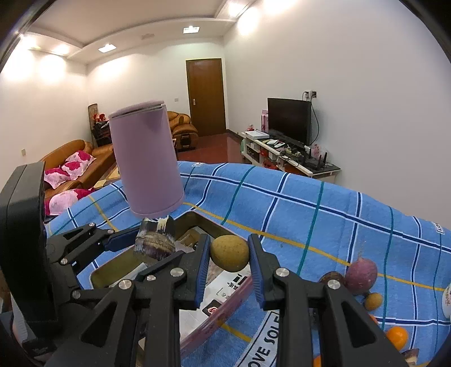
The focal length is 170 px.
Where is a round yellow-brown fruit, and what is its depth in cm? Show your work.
Location: (230, 253)
Edges: (229, 234), (229, 272)
Size in the image = 272 - 234 = 38 px
Actual size ~ 2.5 cm
Distance = focal length * actual size / size in the image = 170 * 2.5 / 38 = 11.2 cm
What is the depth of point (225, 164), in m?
0.412
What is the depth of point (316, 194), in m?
0.285
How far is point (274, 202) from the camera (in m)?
0.301
